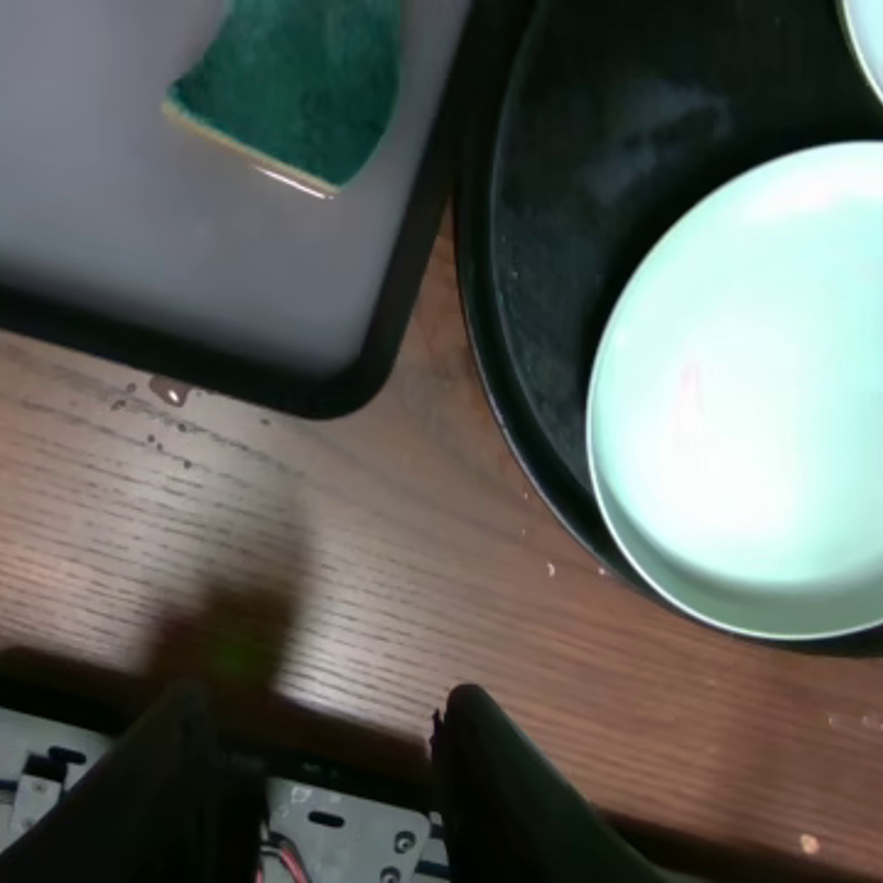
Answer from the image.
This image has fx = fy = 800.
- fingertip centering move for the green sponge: Left 1.3 cm, then up 6.0 cm.
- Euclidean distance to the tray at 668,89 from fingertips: 27.3 cm.
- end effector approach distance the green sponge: 20.4 cm.
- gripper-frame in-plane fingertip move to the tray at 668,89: Right 12.1 cm, then up 6.1 cm.
